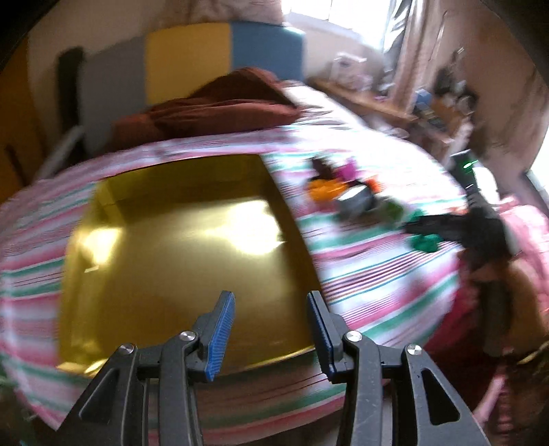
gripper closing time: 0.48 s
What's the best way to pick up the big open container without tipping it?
Grip both opposite sides, keep level
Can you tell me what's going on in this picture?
A black gripper hovers over an empty yellowish bin on a striped bed, with a pile of small colorful items nearby and another black device held at the right.
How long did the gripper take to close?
The gripper took 0.48 s to close.
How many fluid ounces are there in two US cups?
16 fluid ounces
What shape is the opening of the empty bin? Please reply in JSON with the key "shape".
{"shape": "rectangular"}
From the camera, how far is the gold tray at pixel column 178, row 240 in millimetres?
240 millimeters
